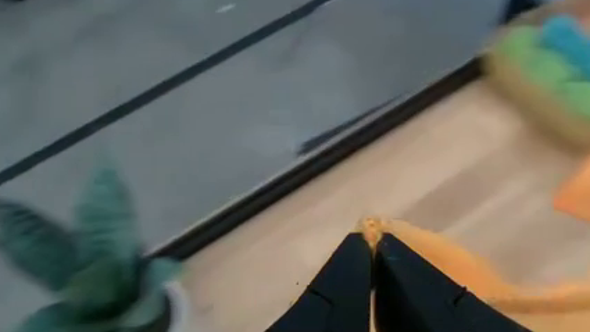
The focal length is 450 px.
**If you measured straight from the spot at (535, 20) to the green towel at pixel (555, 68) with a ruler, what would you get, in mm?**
Approximately 89 mm.

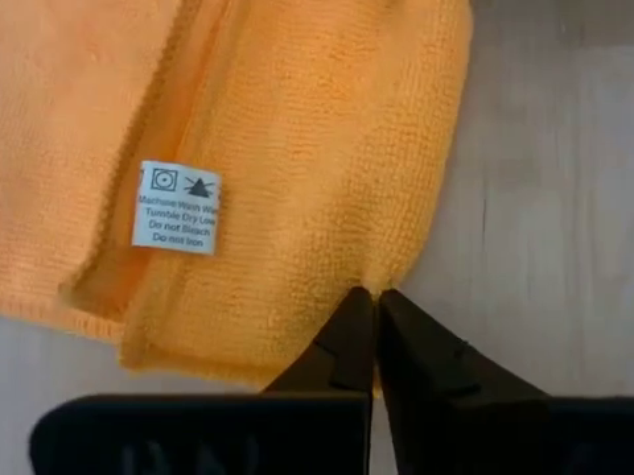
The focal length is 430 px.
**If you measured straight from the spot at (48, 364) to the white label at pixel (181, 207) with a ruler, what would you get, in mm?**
Approximately 59 mm.

